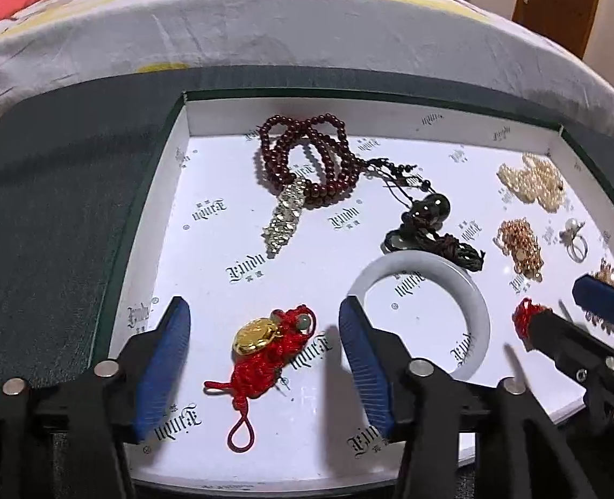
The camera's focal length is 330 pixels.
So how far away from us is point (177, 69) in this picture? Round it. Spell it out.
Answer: thirty-one centimetres
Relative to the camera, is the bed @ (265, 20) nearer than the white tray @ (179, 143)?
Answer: no
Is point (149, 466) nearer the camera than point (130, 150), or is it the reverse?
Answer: point (149, 466)
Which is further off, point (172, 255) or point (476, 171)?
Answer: point (476, 171)
